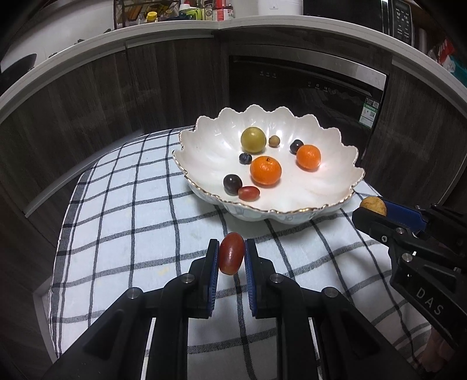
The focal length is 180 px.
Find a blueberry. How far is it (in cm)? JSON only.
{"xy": [232, 182], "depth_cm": 24.7}
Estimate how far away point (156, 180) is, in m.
0.294
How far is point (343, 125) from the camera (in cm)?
44.1
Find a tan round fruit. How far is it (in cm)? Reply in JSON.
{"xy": [373, 203], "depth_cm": 11.1}
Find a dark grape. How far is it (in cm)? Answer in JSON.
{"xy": [294, 147], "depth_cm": 31.8}
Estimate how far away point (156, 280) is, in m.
0.178
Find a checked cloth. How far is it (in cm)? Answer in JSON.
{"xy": [135, 226], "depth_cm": 22.8}
